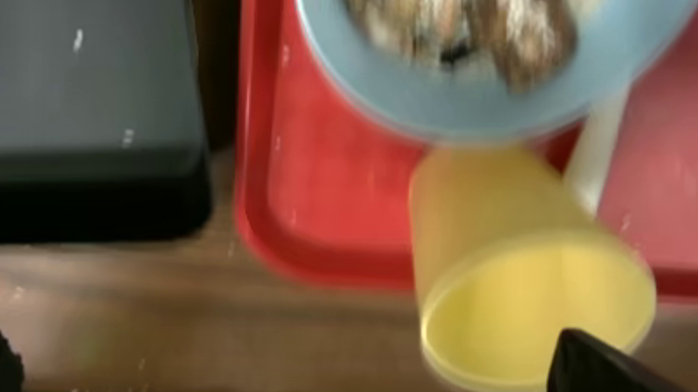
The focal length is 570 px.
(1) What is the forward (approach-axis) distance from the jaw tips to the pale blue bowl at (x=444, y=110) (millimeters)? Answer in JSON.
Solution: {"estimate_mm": 114}
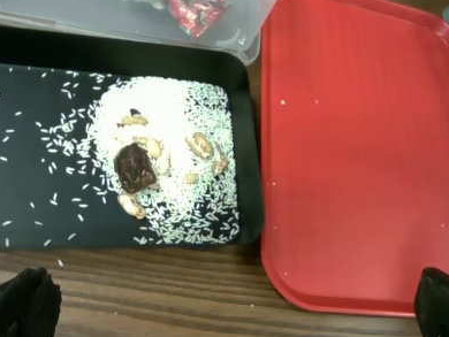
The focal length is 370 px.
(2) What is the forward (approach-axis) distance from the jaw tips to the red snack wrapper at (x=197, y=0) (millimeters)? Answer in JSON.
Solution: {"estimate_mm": 299}
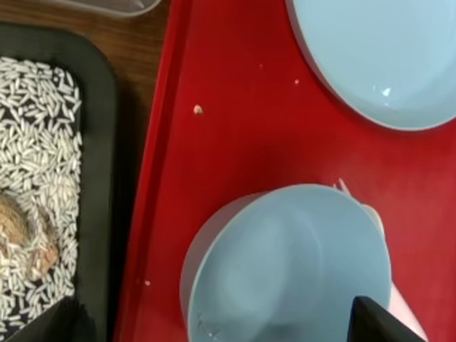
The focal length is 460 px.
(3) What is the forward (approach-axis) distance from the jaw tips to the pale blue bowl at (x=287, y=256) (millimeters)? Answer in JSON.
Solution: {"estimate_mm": 149}
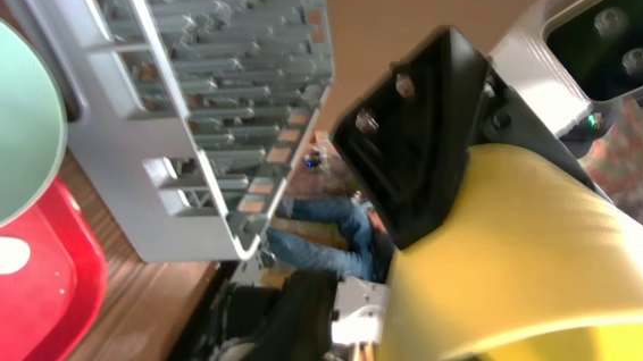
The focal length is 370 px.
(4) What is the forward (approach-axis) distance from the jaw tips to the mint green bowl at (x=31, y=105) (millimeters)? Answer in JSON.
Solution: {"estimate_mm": 136}
